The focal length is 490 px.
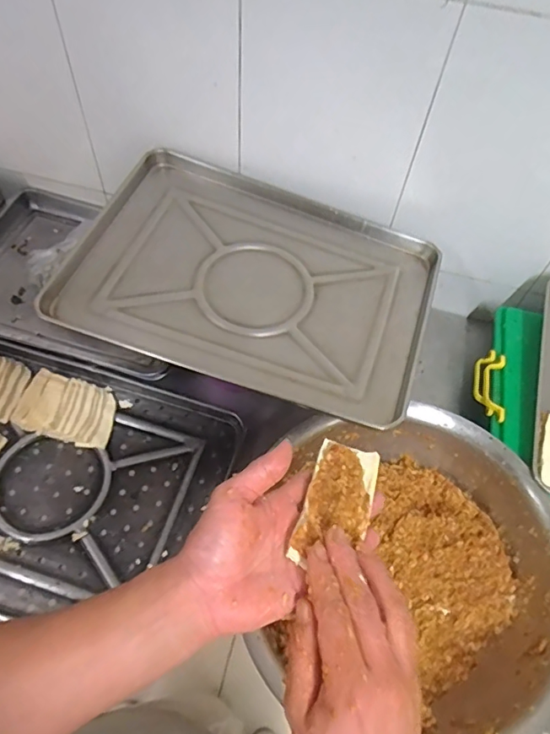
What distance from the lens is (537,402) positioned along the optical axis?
2.640 feet

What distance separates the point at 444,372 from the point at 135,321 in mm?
617

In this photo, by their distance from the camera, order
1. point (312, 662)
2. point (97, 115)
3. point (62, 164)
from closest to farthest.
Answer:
point (312, 662) < point (97, 115) < point (62, 164)

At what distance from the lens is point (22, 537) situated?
0.784m

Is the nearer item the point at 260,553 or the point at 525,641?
the point at 260,553

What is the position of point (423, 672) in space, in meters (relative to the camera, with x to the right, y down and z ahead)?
(0.212, 0.434, 0.702)

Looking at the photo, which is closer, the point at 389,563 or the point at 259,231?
the point at 389,563

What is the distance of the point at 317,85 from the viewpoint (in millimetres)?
797

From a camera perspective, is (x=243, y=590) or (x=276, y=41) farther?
(x=276, y=41)

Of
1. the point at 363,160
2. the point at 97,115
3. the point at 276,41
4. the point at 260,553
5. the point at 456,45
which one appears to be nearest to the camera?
the point at 260,553

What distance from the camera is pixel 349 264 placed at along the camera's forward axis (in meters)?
0.887

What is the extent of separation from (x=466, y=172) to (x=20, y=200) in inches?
35.81

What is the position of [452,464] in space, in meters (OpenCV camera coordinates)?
(0.296, 0.162, 0.824)

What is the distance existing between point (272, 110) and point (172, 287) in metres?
0.348

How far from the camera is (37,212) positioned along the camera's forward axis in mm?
1098

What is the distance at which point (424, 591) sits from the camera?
73.3 centimetres

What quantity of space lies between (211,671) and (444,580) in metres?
0.842

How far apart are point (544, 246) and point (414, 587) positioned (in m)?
0.639

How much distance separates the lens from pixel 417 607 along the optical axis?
722mm

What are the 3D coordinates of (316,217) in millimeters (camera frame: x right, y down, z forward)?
(78, -281, 929)

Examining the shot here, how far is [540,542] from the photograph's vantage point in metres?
0.716

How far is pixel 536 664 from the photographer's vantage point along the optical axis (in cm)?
64.8

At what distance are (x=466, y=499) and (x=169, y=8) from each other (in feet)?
3.305
